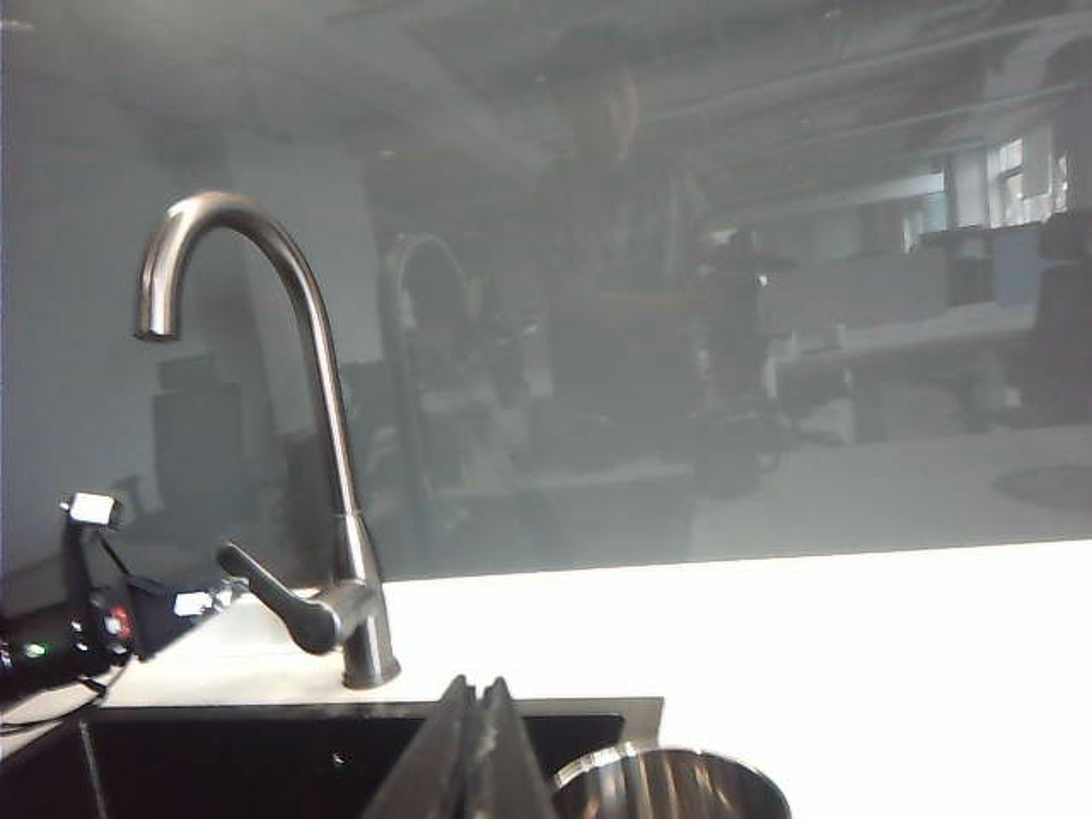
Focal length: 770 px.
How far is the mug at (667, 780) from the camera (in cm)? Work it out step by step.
Real size ≈ 7.5 cm
Edge pixels: (553, 780), (770, 780)
Size in the image = 770 - 553 = 217 px
Distance = focal length * real size / size in the image = 770 * 7.5 / 217 = 26.6 cm
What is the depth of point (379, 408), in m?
0.70
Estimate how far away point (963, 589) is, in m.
0.60
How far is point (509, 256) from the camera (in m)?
0.65
